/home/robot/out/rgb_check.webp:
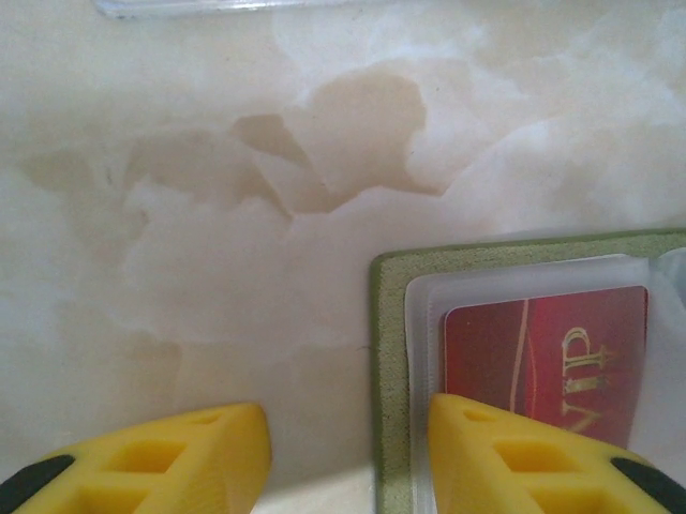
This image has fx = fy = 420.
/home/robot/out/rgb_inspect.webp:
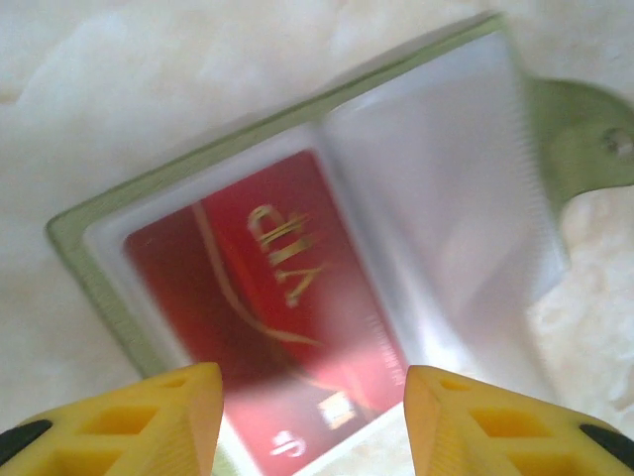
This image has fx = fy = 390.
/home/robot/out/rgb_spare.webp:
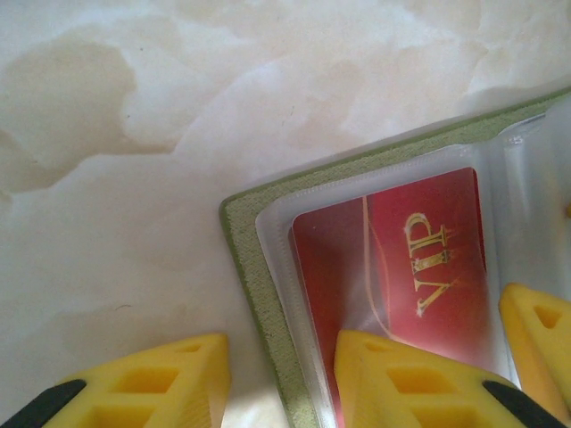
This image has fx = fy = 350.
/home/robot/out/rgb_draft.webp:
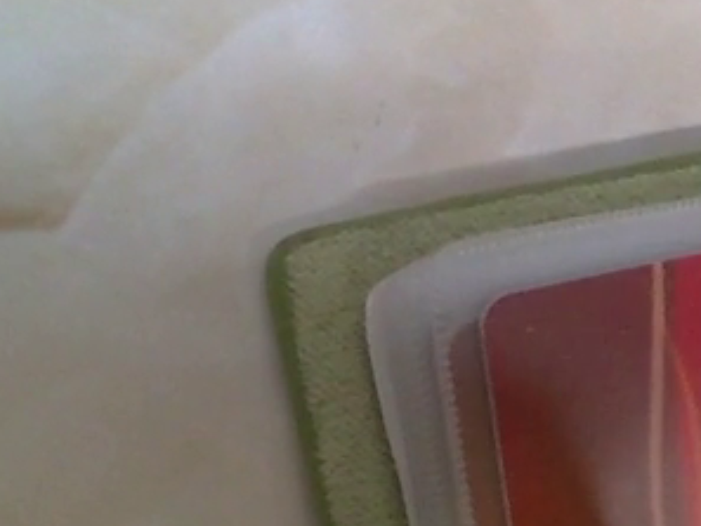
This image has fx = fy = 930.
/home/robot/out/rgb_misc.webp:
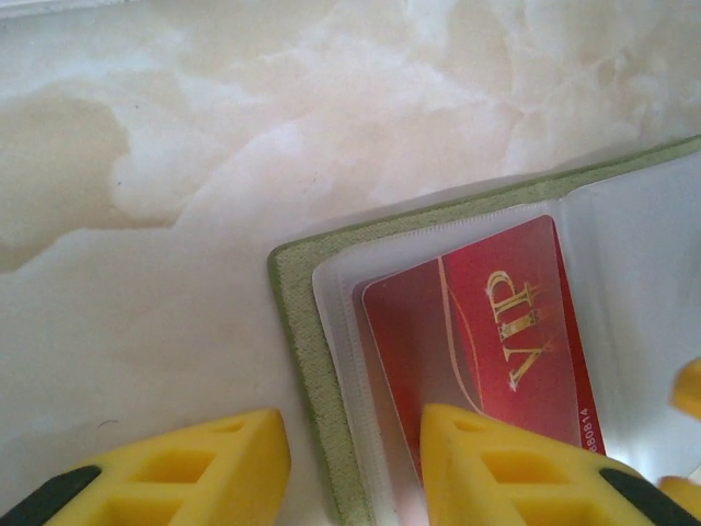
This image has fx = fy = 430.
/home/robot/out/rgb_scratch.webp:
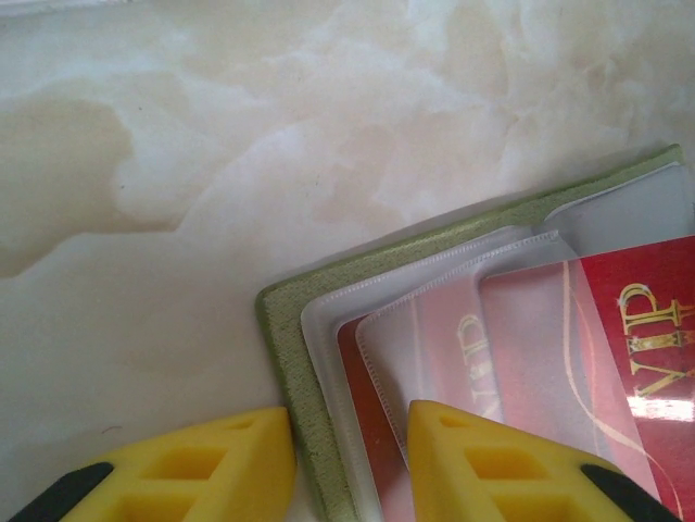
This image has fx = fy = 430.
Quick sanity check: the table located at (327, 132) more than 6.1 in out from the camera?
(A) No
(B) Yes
A
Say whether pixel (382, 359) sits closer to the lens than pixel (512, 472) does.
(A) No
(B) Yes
A
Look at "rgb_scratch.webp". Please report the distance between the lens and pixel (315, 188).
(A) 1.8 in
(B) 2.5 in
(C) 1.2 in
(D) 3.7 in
D
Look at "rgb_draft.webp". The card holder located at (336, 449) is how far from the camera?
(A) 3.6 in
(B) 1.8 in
A
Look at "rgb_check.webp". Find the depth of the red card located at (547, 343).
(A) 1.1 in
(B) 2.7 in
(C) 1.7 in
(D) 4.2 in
D
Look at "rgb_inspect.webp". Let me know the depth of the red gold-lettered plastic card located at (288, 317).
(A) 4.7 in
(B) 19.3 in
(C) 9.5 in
A
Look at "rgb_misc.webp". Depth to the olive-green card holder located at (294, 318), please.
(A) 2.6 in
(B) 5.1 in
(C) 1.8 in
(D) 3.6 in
D
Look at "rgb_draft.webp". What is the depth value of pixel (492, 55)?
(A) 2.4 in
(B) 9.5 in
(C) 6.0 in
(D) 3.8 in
D
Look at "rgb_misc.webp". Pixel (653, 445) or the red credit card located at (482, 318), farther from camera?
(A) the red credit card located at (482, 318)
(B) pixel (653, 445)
B
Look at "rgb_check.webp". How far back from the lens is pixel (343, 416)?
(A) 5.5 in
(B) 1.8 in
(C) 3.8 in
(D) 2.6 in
C
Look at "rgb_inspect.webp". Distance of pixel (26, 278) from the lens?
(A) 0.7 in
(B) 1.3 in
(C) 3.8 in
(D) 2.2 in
C
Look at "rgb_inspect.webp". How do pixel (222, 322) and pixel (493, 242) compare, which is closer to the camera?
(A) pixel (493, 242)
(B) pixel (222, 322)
B
